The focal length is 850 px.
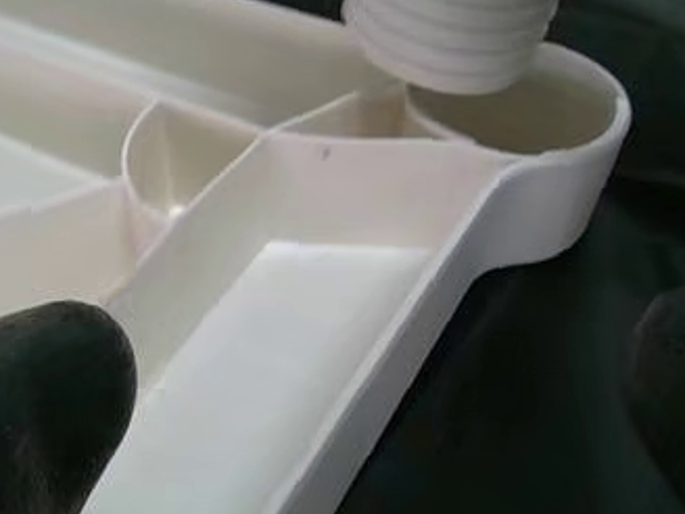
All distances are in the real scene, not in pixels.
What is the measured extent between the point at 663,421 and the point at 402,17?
0.12 m

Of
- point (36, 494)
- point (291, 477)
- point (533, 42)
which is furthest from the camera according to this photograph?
point (533, 42)

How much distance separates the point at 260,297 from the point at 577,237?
0.290 feet

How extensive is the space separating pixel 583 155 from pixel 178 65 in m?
0.12

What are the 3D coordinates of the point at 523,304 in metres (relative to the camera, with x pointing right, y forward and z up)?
(0.047, 0.221, -0.012)

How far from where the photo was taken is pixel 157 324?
0.606 ft

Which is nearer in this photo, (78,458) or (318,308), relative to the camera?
(78,458)

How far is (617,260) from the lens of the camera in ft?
0.76

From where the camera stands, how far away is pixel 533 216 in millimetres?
210

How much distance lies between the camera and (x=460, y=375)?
0.20 m

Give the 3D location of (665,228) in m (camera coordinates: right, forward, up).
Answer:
(0.093, 0.244, 0.008)

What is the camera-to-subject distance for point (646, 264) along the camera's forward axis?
0.23m

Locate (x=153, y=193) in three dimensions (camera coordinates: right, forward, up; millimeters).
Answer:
(-49, 220, 17)

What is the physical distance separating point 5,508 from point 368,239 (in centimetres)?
15.0

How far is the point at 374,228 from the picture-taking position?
20.9 centimetres

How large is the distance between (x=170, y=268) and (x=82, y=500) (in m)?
0.10

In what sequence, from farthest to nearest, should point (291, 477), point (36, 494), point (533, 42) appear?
point (533, 42) → point (291, 477) → point (36, 494)

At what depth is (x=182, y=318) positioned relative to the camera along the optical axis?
19.0cm

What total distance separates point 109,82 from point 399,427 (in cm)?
12.2

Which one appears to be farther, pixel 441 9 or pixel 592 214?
pixel 592 214

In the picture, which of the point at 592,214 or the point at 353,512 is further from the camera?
the point at 592,214

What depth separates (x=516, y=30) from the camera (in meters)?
0.19

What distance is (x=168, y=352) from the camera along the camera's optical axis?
0.19 m
